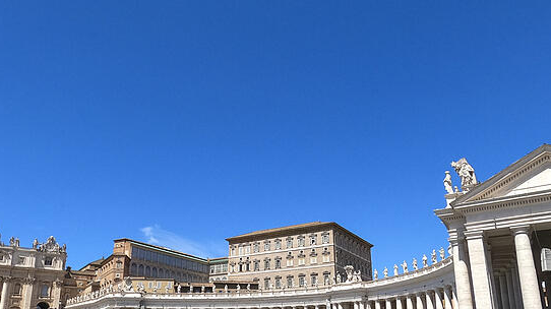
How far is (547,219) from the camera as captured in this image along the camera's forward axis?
110 feet

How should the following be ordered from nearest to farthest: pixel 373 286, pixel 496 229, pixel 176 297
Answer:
pixel 496 229 → pixel 373 286 → pixel 176 297

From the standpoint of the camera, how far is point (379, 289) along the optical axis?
5815 centimetres

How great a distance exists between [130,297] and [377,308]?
40.3 metres

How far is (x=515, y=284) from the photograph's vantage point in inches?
1804

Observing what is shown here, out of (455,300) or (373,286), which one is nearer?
(455,300)

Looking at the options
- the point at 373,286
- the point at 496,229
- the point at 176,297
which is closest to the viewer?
the point at 496,229

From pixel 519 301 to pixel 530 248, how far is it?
14.9 meters

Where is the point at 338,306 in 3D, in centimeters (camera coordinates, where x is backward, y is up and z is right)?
(-6527, -2064, 836)

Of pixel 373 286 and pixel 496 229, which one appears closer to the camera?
pixel 496 229

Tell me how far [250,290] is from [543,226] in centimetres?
5374

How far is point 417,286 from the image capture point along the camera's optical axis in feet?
167

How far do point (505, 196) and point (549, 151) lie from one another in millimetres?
4210

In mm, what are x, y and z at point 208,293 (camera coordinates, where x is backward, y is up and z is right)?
(-77734, -22715, -11023)

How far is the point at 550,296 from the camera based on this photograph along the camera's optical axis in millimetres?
43988

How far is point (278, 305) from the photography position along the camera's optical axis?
72604mm

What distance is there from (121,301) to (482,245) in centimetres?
6026

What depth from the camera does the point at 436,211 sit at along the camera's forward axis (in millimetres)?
37908

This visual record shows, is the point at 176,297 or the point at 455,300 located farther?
the point at 176,297

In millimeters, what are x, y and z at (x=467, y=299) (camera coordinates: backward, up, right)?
(-35696, -10632, 13983)

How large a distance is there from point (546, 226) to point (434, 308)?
18793 mm

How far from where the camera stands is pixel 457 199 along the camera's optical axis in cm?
3639

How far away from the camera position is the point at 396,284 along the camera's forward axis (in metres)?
54.5
